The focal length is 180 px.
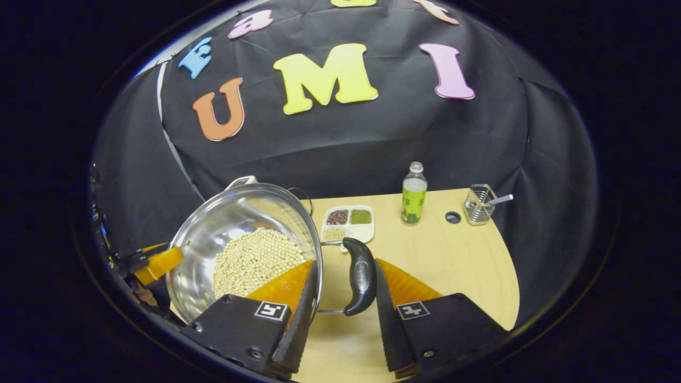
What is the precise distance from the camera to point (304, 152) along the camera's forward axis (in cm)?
66.0

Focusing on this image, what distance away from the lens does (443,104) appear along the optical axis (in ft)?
1.522

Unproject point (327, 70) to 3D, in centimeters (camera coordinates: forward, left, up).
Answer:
(46.3, 5.2, 51.8)

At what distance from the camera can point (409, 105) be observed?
1.637 ft

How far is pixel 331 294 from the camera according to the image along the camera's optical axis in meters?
0.341

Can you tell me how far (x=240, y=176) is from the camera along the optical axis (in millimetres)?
714

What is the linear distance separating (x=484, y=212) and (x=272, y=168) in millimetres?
829

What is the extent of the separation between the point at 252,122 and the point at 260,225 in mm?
576

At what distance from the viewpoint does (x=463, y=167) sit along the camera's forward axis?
614 millimetres

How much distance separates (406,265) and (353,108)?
1.944 feet

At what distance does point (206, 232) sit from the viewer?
21.9 centimetres

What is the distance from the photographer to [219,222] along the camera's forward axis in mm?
234

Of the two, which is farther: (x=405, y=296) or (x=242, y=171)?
(x=242, y=171)

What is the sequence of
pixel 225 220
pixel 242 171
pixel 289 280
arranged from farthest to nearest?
1. pixel 242 171
2. pixel 225 220
3. pixel 289 280

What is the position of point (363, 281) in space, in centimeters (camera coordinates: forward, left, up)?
(11.0, -1.6, -7.1)

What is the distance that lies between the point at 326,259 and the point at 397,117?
0.580 m

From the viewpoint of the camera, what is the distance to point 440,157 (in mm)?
607

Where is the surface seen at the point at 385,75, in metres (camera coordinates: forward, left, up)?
(0.449, -0.155, 0.485)

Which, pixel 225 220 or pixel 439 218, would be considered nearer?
pixel 225 220

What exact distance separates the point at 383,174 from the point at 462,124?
1.383 feet

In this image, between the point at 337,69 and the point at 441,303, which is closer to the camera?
the point at 441,303

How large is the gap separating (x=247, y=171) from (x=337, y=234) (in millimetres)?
544

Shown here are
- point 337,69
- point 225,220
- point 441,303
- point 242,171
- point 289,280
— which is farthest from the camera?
point 242,171
